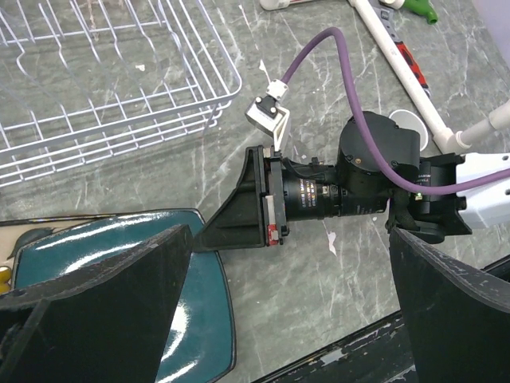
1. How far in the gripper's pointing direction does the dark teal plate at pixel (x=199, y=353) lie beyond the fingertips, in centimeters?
1.0cm
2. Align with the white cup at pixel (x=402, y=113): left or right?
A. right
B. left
A
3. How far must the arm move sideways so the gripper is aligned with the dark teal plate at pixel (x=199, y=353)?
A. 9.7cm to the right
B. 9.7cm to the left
B
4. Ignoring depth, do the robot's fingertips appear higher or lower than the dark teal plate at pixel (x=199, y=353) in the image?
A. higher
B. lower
A
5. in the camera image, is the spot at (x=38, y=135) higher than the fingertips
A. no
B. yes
B
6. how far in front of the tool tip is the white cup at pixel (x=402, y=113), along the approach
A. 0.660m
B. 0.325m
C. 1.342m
B
